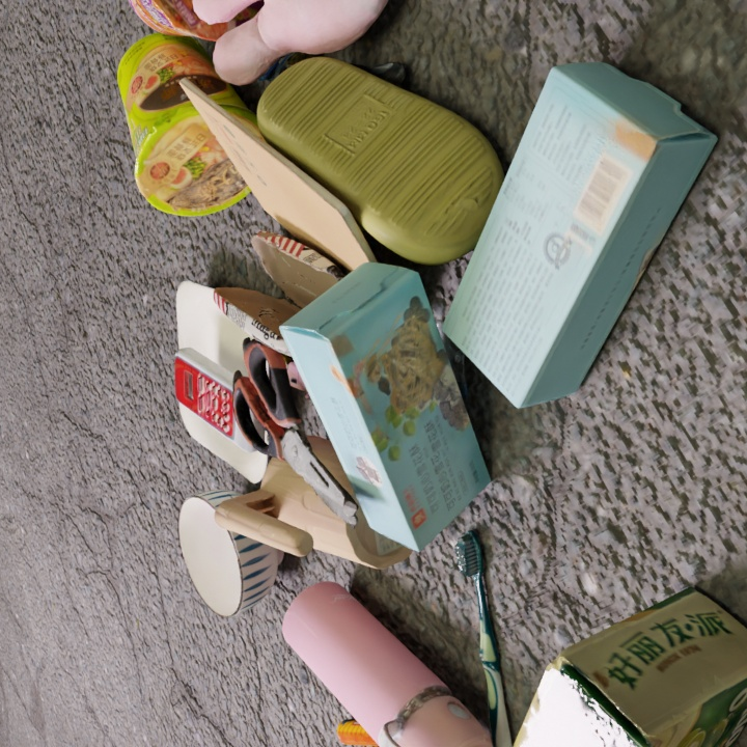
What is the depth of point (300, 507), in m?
0.653
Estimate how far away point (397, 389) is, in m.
0.566
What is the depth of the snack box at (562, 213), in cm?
50.9
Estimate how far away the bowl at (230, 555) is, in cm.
88.5
